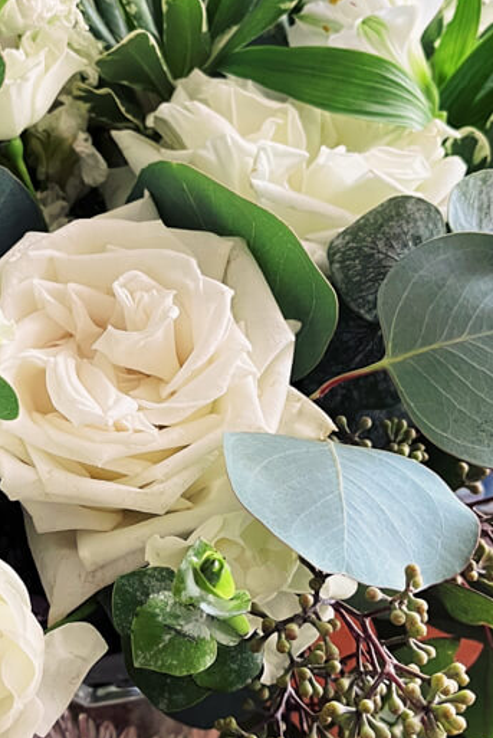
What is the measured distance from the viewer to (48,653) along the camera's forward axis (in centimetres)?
39

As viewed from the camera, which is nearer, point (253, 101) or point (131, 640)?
point (131, 640)

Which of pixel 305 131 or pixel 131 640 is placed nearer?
pixel 131 640

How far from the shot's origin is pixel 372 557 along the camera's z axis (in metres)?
0.36

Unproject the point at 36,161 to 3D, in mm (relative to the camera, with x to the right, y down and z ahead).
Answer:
(-81, -80, 495)

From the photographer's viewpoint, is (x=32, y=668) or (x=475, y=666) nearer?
(x=32, y=668)

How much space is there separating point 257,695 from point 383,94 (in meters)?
0.21

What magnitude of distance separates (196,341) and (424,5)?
7.2 inches

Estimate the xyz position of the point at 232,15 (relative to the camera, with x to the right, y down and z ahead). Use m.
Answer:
(-0.01, -0.13, 0.50)

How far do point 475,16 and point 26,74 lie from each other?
0.17 meters

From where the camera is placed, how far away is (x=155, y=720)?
1.79 feet

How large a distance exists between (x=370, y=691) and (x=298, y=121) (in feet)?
0.65

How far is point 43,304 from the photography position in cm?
40

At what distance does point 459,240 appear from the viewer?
15.8 inches

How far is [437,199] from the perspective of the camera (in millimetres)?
441

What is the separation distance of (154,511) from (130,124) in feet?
0.57

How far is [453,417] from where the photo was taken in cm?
41

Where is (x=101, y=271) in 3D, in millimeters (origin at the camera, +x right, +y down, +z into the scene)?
(-46, -31, 410)

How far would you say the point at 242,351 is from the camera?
15.2 inches

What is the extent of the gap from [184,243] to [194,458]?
8cm

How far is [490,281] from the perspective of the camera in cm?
40
